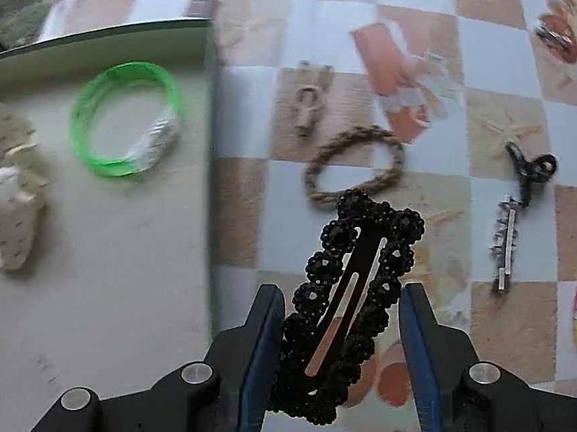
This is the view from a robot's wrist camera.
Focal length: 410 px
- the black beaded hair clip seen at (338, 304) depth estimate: 119 mm
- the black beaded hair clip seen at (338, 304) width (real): 29 mm
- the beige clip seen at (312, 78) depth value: 266 mm
